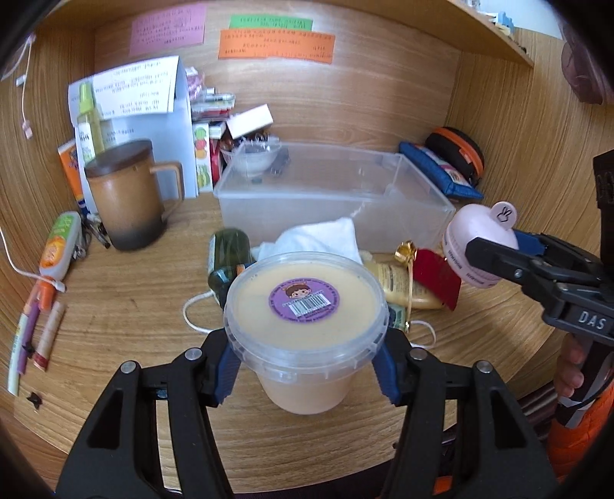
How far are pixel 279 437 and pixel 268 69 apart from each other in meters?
0.503

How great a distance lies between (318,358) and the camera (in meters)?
0.070

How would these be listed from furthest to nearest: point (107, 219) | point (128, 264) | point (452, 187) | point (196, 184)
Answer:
point (452, 187) > point (196, 184) > point (128, 264) > point (107, 219)

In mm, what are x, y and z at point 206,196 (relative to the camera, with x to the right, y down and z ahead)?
(-156, -81, 336)

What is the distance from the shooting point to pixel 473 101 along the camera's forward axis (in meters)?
0.352

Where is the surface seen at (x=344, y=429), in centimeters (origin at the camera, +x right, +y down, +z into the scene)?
(2.7, 12.9, 13.0)

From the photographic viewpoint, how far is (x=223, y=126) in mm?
316

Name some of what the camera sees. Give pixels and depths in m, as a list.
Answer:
- tub [305, 307]: 0.093 m

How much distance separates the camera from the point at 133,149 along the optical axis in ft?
0.610

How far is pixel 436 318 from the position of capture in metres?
0.209

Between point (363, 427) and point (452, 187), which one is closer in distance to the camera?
point (363, 427)

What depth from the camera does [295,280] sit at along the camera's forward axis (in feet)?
0.350

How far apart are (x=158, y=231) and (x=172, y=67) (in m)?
0.199

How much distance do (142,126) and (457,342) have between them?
0.471 m

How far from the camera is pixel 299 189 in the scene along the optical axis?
1.255ft

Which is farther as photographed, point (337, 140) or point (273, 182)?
point (337, 140)

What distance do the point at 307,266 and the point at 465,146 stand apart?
46.5 cm

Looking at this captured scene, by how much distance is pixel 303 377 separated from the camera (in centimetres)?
6.9
